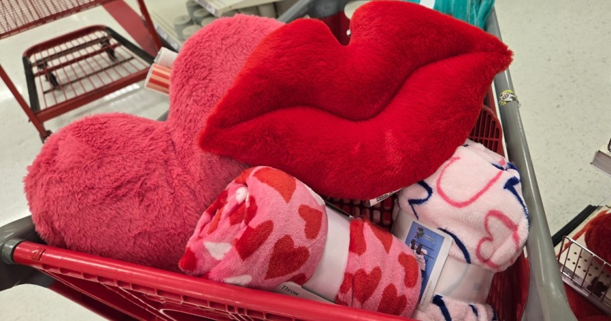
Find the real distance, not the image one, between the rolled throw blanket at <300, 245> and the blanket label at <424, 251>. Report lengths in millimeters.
209
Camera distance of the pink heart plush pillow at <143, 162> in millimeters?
782
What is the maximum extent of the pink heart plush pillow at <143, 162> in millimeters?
412
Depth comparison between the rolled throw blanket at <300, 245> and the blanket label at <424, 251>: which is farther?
blanket label
